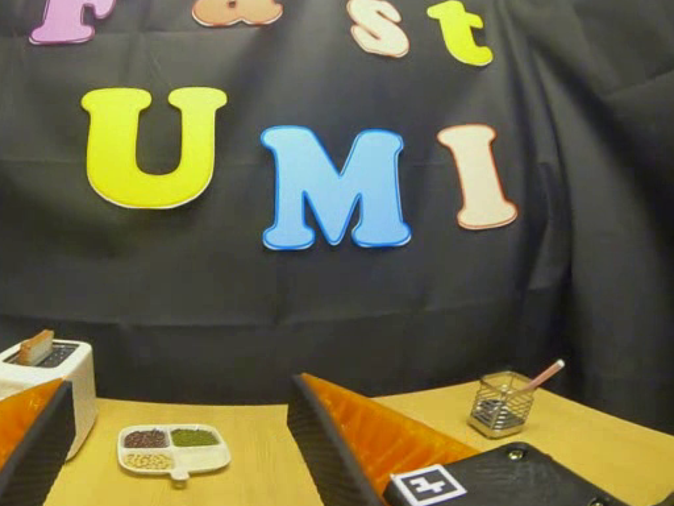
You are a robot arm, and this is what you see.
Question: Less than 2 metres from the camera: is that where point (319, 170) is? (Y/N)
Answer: Y

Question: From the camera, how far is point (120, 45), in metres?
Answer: 0.789

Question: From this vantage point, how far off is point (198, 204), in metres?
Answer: 0.831

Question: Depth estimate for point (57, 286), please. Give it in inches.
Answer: 28.3

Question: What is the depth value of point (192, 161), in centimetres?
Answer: 83.1

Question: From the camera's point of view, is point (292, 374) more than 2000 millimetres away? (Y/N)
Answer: N

